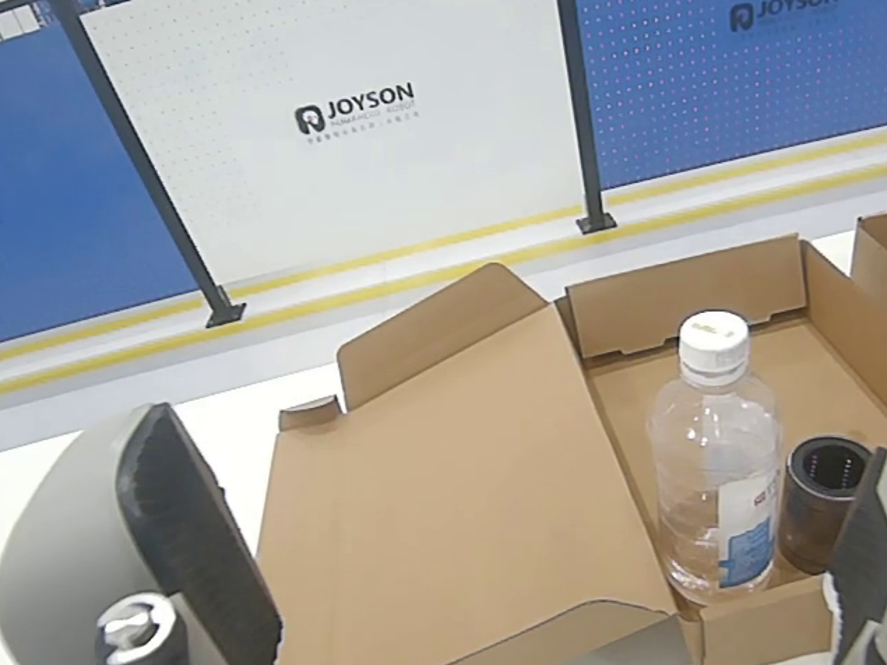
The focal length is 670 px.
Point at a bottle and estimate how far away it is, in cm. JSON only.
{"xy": [713, 424], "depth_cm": 30.9}
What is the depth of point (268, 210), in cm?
237.2
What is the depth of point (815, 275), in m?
0.551
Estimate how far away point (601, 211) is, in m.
2.510
